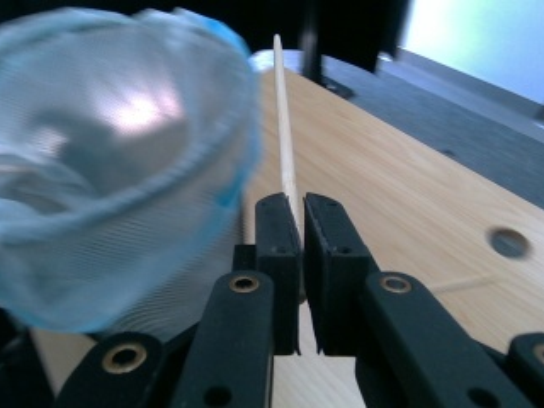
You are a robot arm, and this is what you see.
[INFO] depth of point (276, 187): 553 mm
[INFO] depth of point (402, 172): 563 mm
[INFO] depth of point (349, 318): 79 mm
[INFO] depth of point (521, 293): 425 mm
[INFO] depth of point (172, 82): 340 mm
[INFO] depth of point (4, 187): 290 mm
